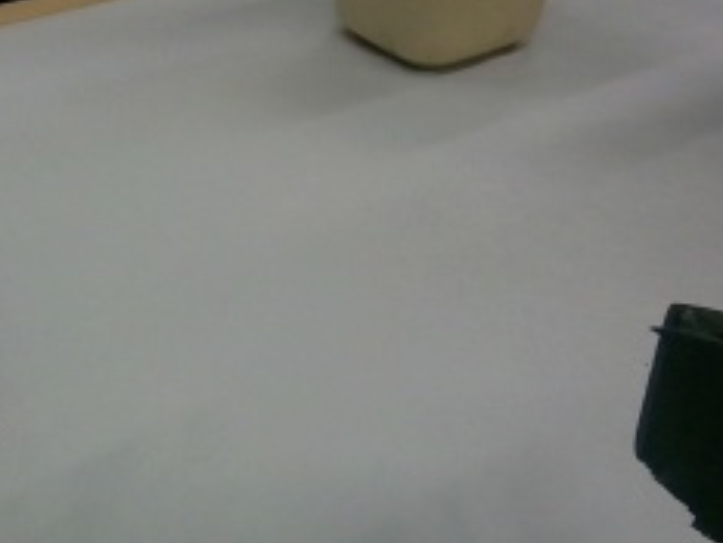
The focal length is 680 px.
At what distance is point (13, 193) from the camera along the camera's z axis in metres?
0.237

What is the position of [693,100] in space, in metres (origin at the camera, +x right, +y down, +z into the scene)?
(0.141, -0.074, 0.323)

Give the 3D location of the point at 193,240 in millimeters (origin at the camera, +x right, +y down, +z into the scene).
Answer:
(-57, -11, 224)

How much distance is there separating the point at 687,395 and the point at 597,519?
3.29 inches

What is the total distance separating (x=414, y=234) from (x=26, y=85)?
204mm

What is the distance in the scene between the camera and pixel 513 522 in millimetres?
157

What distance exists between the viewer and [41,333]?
18.6 cm

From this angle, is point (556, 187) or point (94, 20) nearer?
point (556, 187)

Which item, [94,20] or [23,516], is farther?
[94,20]

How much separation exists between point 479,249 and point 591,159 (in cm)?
7.8

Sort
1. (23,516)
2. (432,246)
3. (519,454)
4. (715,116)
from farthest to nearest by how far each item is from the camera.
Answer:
(715,116) → (432,246) → (519,454) → (23,516)

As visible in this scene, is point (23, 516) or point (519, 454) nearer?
point (23, 516)

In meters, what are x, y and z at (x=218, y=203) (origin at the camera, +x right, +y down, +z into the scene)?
(-0.052, -0.025, 0.242)

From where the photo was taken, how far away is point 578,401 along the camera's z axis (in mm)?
186

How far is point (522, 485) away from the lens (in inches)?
6.48

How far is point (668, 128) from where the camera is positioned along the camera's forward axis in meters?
0.303

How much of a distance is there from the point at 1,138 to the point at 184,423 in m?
0.175

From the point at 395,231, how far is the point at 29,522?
146 mm

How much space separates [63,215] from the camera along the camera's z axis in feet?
0.753

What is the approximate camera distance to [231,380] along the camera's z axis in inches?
7.07

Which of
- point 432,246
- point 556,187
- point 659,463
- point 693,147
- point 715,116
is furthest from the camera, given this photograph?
point 715,116

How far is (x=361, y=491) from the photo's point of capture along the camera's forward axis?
0.158 m

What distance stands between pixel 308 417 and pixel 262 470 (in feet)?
0.066
